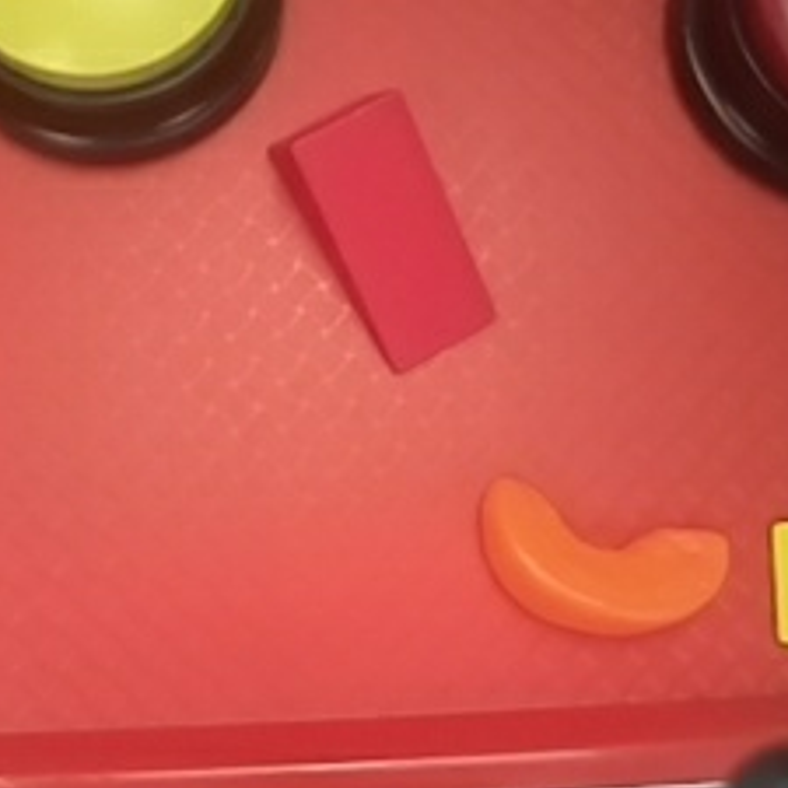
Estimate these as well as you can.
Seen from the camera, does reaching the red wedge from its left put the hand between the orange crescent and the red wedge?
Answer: no
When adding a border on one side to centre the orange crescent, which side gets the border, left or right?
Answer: right
